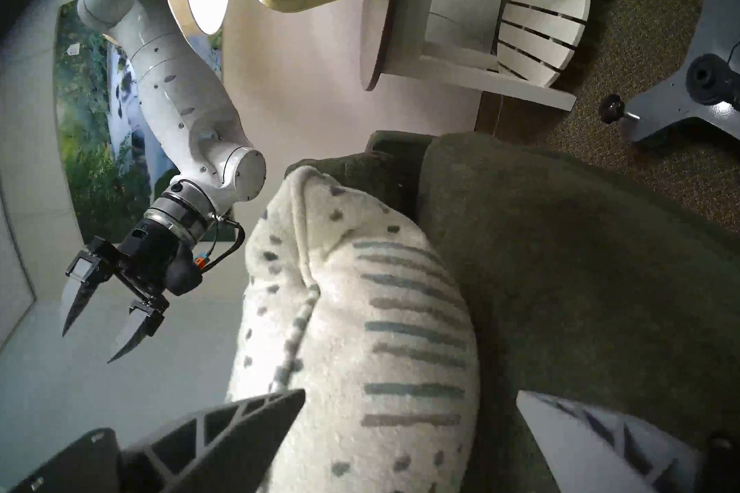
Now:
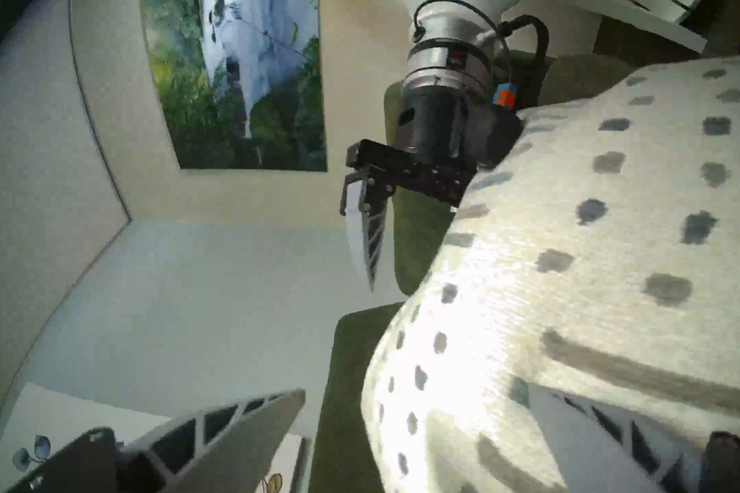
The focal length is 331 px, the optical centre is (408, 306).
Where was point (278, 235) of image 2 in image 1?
[187, 308]
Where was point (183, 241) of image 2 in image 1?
[88, 321]
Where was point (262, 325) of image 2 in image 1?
[174, 406]
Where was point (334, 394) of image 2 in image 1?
hidden
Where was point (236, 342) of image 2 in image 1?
[148, 426]
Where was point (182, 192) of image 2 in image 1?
hidden
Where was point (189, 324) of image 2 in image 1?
[99, 411]
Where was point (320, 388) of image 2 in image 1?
hidden
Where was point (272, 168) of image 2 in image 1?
hidden
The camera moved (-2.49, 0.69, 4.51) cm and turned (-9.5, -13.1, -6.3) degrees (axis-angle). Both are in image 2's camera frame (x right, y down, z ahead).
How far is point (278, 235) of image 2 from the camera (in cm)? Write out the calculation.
In image 1: (187, 308)
Lens distortion: too large to triangulate
Estimated depth ≈ 179.1 cm
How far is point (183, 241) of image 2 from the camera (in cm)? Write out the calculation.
In image 1: (88, 321)
Lens distortion: too large to triangulate
Estimated depth ≈ 169.6 cm
